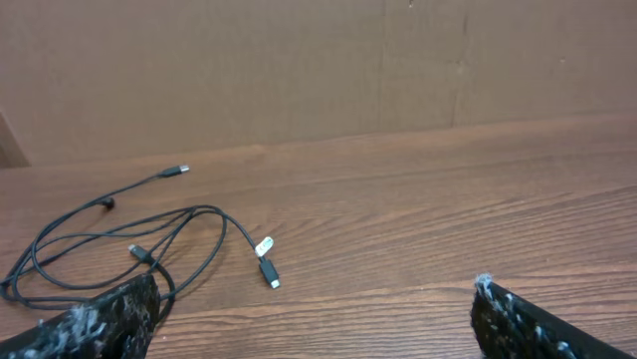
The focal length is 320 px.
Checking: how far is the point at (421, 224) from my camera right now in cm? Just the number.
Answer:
38.2
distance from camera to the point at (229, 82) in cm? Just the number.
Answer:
56.4
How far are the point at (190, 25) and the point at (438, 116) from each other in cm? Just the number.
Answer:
46.8
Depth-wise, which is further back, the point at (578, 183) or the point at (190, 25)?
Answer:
point at (190, 25)
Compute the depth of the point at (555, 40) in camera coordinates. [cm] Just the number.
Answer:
57.6
